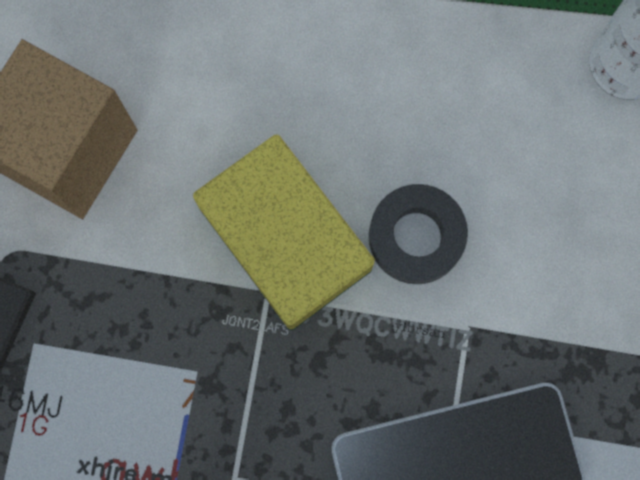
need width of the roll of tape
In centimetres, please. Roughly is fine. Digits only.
6

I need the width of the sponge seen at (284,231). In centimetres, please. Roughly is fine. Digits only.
7

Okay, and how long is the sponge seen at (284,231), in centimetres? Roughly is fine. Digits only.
11

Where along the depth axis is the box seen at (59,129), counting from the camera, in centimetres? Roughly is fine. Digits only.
65

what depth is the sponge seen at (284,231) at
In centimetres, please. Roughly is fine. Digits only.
69

